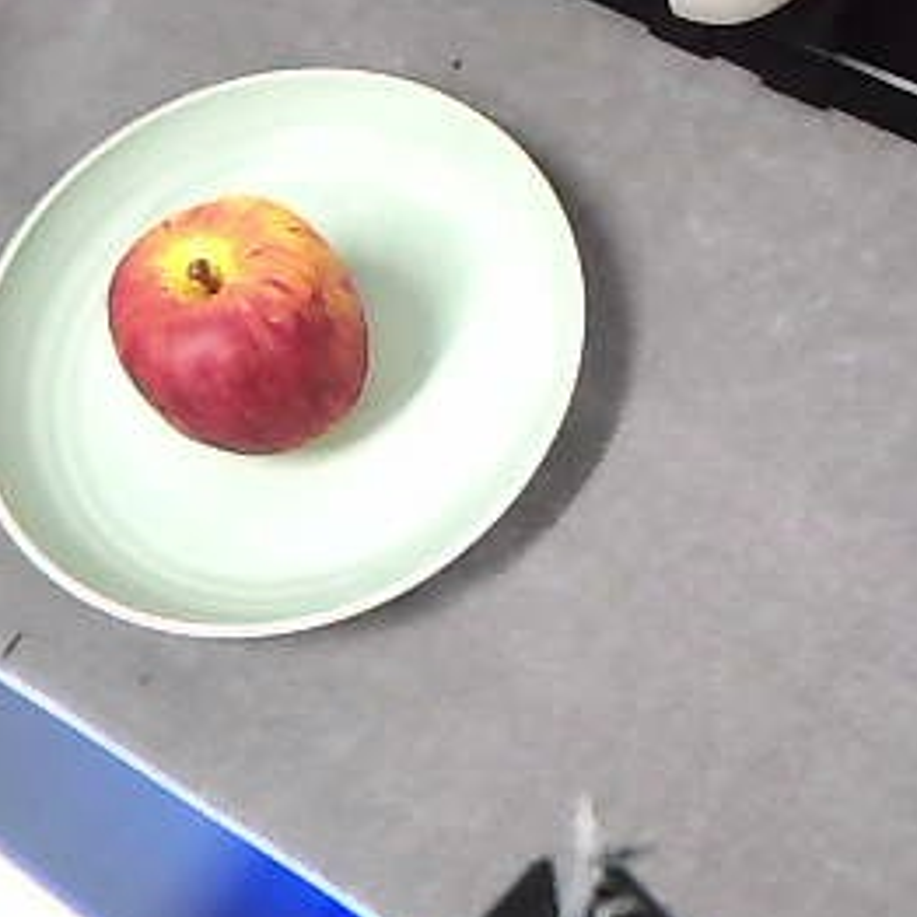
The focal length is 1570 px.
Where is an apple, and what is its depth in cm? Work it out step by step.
Pixel: (236, 323)
Edges: (163, 221), (320, 431)
Apparent size = √((320 − 163)² + (431 − 221)²) = 262 px
True size ≈ 7.6 cm
Distance from the camera = focal length × true size / apparent size = 1570 × 7.6 / 262 = 45.5 cm
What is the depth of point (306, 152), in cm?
53.1
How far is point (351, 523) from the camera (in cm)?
48.6
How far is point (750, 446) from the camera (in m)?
0.482
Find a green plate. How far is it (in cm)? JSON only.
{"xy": [456, 288], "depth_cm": 51.0}
